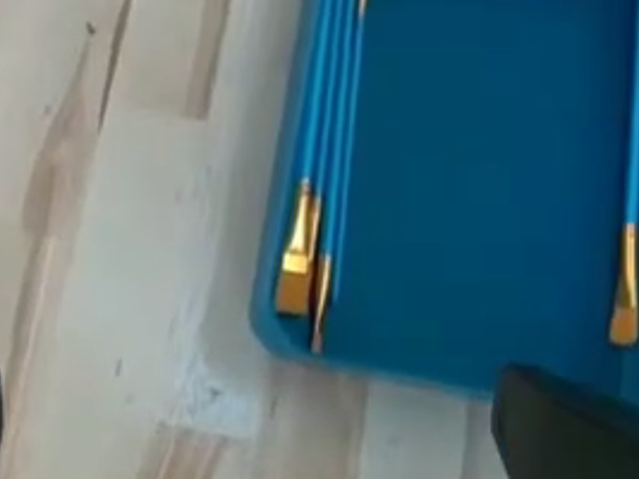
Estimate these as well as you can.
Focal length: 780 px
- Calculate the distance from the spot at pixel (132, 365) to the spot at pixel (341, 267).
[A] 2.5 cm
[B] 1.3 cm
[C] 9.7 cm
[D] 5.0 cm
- C
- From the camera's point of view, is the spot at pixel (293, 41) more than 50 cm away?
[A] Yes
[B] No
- B
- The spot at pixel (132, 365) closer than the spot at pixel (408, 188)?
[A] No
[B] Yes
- B
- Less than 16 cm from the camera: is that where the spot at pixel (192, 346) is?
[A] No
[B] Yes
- A
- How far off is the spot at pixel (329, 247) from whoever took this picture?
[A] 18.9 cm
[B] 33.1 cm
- B
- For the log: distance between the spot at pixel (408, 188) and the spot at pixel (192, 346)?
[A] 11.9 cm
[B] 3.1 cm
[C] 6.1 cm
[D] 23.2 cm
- A
